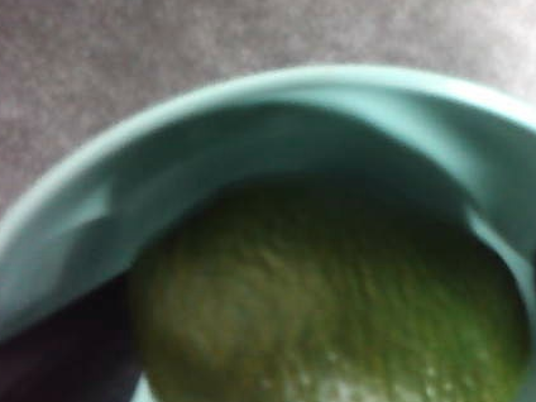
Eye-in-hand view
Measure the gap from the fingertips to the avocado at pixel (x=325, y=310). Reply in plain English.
Measured at the fingertips, my distance to the avocado at pixel (x=325, y=310) is 30 mm.

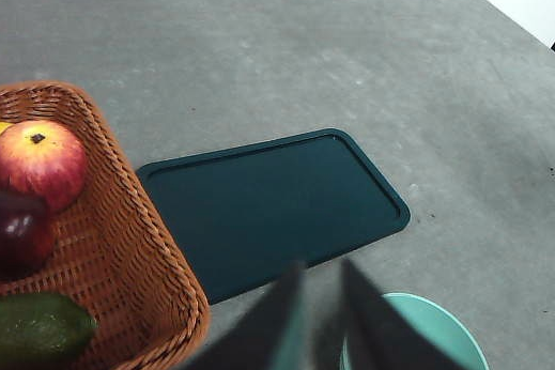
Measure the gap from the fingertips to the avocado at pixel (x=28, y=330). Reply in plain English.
Measured at the fingertips, my distance to the avocado at pixel (x=28, y=330) is 260 mm.

